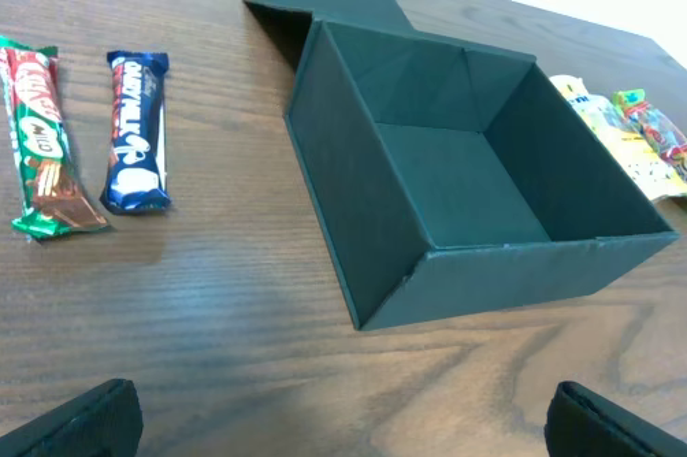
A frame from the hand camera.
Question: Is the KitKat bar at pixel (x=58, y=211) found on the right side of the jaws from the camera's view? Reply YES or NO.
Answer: NO

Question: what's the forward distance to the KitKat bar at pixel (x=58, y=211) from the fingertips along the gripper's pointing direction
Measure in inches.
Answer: 4.8 inches

